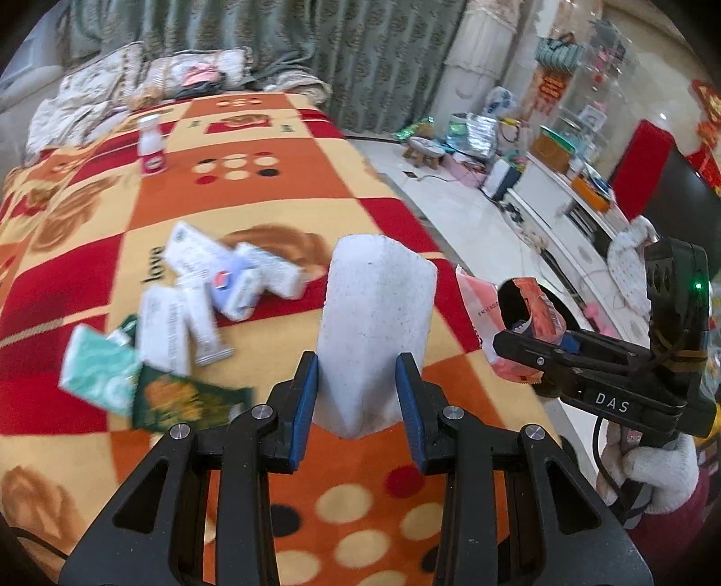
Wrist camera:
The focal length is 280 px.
Looking at this photo, would you say the stool near (423, 151) is nearer to the camera than the floor near (455, 212)?
Answer:
No.
How much farther from the camera is the point at (376, 79) than the wrapper near (486, 315)? A rough figure will do. Don't use digits.
Answer:
One hundred fifty centimetres.
ok so the patterned blanket near (252, 189) and the white foam block near (376, 329), which one is further away from the camera in this shot
Answer:
The patterned blanket.
Which is the far one, the small white bottle near (151, 144) or the green packet near (189, 401)?
Answer:
The small white bottle.
Where along the depth axis is the point at (559, 333), counting from the camera? A rough figure will do. Don't use digits.
Answer:
Sixteen centimetres.
Give me the range from the camera to the point at (580, 224). A rough figure will do. Don't use digits.
Answer:
One hundred twenty-one centimetres.
